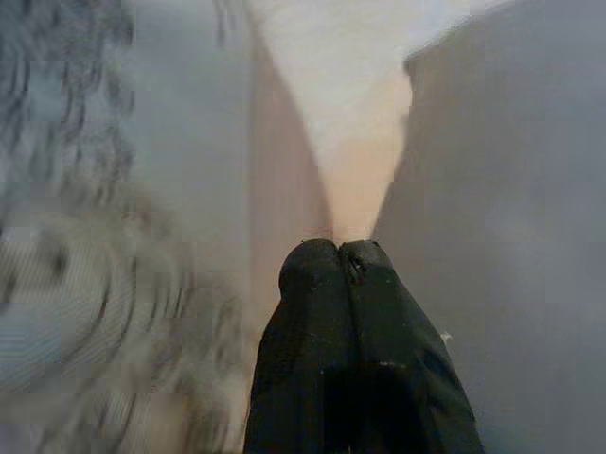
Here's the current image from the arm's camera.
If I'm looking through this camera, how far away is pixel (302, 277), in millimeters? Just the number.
76
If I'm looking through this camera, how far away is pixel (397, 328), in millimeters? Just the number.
65
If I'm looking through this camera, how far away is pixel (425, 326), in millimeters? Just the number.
70
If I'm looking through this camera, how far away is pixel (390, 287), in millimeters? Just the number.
75
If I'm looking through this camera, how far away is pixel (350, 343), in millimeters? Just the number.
64
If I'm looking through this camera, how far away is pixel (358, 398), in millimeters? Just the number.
61
